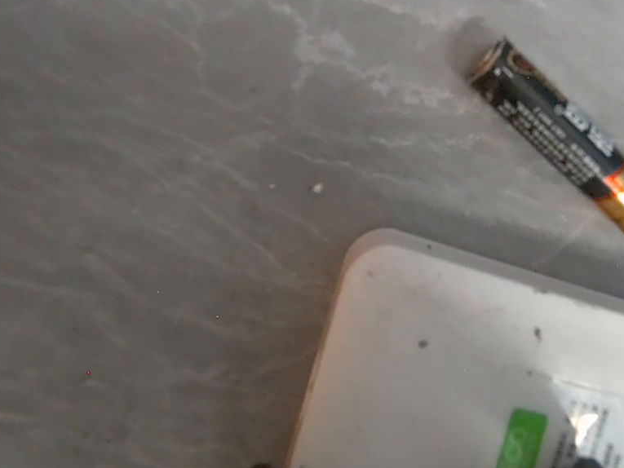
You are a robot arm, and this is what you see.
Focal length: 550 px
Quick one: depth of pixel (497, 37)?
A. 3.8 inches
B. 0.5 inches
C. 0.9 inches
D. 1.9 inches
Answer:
A
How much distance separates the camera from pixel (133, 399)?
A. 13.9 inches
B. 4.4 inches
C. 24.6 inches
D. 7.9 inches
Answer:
B
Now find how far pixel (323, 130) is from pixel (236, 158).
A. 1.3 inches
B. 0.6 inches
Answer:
B
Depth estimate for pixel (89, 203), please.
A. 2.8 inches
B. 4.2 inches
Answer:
B
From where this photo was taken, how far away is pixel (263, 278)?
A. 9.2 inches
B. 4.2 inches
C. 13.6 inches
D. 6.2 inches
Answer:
B
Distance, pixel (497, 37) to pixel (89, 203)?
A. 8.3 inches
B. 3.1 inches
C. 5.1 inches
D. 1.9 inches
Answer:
B
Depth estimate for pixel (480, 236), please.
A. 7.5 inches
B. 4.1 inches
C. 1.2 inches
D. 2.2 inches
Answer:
B
